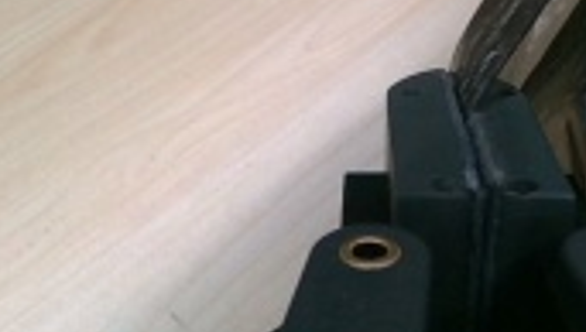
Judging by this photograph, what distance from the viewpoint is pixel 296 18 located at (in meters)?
0.366

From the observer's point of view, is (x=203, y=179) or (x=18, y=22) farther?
(x=18, y=22)

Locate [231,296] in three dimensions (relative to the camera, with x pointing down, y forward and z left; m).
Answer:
(0.049, 0.295, 0.022)

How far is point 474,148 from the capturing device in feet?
0.299

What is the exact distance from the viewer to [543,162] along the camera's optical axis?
0.280ft

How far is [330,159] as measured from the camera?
325 millimetres

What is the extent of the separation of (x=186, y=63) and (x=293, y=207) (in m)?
0.089

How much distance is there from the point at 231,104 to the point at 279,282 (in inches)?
3.41

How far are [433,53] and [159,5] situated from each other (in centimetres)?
13.6

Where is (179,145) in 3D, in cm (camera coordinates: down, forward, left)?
(-1.0, 32.8, 4.7)

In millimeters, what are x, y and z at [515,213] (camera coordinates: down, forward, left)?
(5, 80, -24)

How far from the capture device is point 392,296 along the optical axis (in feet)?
0.222

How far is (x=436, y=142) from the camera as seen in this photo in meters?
0.092

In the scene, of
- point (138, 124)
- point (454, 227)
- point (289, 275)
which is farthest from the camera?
point (138, 124)

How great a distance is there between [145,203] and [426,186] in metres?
0.243

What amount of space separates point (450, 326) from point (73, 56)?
0.301 metres

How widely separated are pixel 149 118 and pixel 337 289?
0.277 m

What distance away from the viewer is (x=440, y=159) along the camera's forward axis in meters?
0.088

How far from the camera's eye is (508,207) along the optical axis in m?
0.080

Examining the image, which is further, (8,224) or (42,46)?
(42,46)

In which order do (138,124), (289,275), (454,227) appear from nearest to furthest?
(454,227)
(289,275)
(138,124)

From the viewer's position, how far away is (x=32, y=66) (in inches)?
13.77
